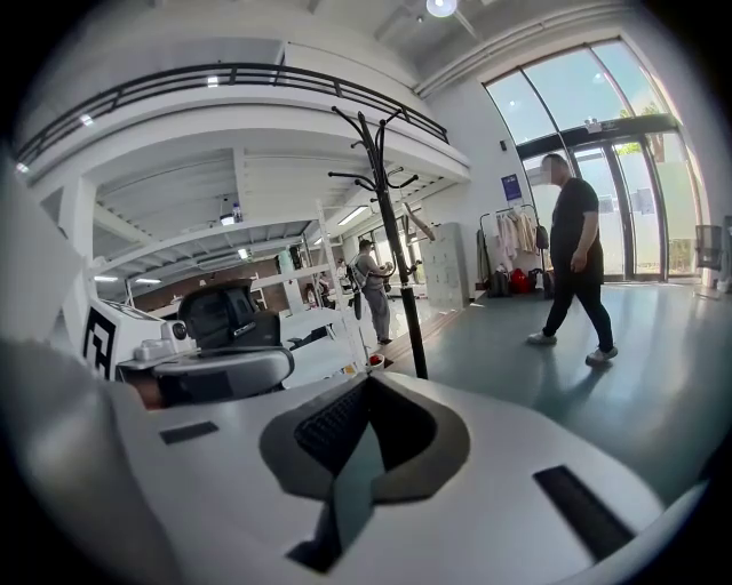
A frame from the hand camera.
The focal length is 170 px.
Q: Depth reading at the coat rack located at (404, 271)? Tell me briefly.
A: Around 66cm.
Q: Estimate the distance that separates the surface at (411, 190) and the coat rack located at (404, 271). Answer in a sentence.
A: I get 421cm.
Q: Depth of the surface at (236, 306) from the viewer? Tell me briefly.
A: About 47cm.
Q: How far away from the viewer does the surface at (479, 145) sit? Tell me briefly.
A: Roughly 244cm from the viewpoint.
Q: What's the range from the camera to the surface at (411, 190)? Tell me briefly.
A: Approximately 394cm.
Q: Roughly how far is the surface at (479, 145) from the surface at (236, 306) in the actual scene? Answer in a sentence.
A: They're about 437cm apart.
Q: How much is the distance from the surface at (351, 146) to the surface at (335, 214)? Tell me briefly.
A: ~343cm
Q: What distance separates the surface at (335, 214) from the camera? Tell me briefly.
A: About 390cm from the camera.
